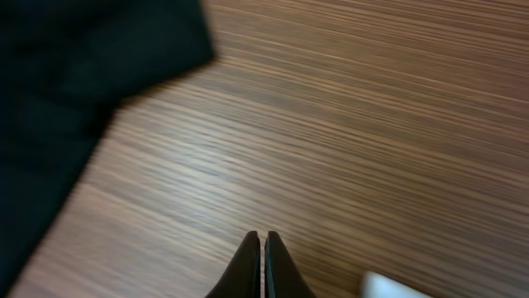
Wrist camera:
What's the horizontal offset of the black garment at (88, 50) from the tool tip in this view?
Roughly 0.104 m to the left.
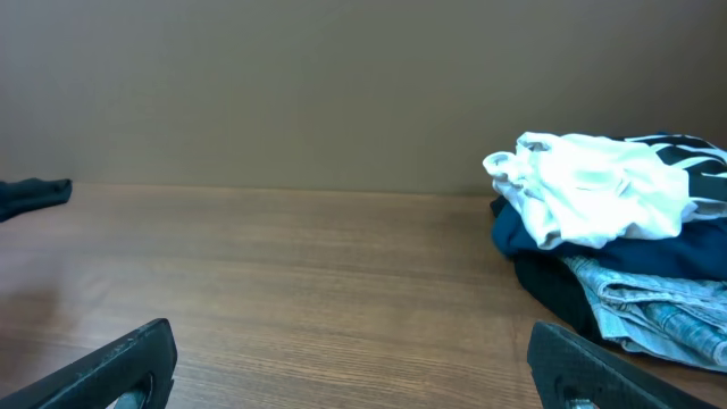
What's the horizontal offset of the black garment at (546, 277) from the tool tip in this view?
Roughly 0.187 m to the right.
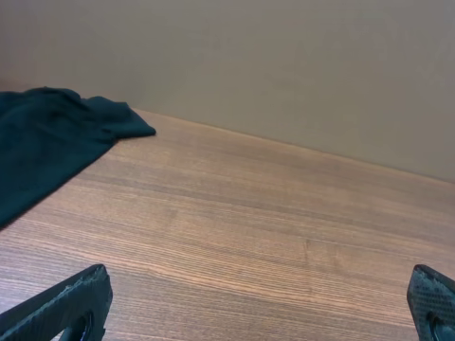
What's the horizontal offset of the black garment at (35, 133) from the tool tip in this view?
Roughly 0.301 m to the left.
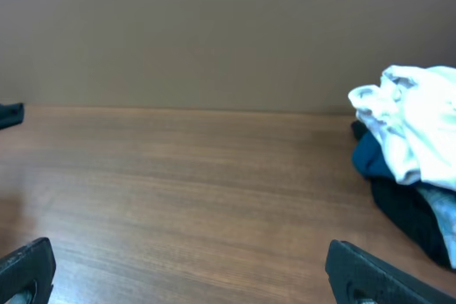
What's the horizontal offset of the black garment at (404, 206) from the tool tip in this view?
Roughly 0.239 m to the right.
